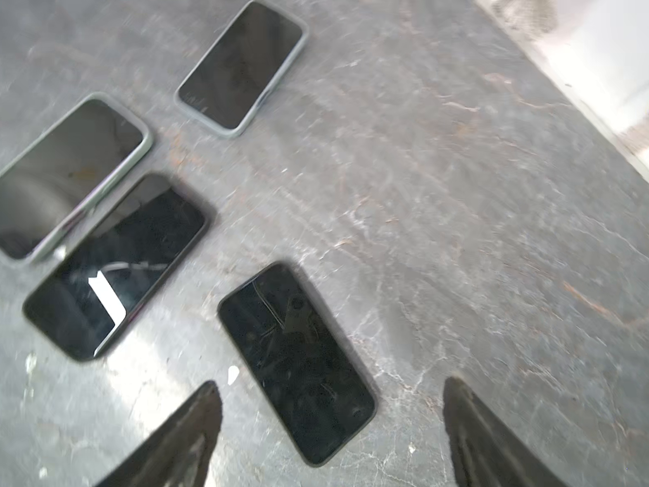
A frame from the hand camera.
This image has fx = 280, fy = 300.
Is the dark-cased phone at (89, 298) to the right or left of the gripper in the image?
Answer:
Left
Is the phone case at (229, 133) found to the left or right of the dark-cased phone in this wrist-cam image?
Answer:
Right
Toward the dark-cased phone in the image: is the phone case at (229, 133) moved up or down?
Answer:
Down
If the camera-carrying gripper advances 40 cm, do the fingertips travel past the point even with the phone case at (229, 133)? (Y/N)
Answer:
Y
